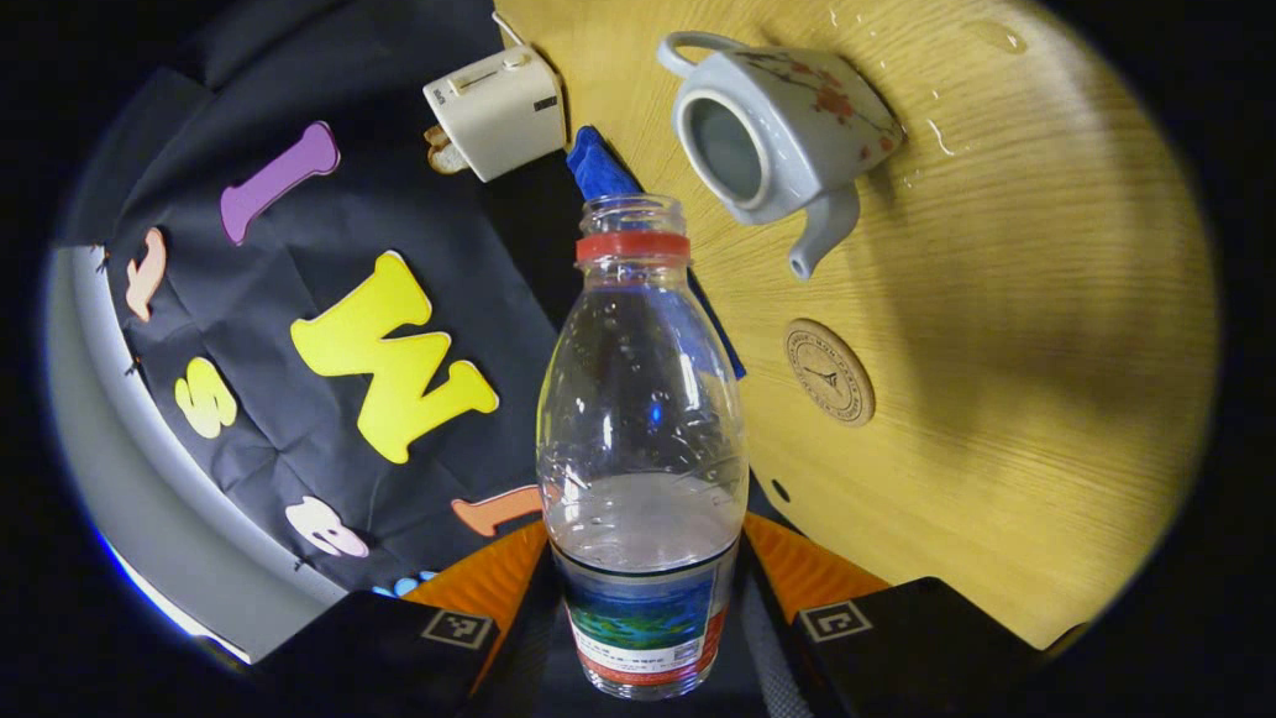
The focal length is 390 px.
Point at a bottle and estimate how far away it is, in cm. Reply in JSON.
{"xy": [642, 460], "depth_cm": 8.6}
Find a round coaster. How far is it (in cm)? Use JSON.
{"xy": [829, 370], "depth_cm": 32.7}
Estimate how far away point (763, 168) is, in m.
0.122
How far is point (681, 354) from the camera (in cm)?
9.2
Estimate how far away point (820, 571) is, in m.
0.084
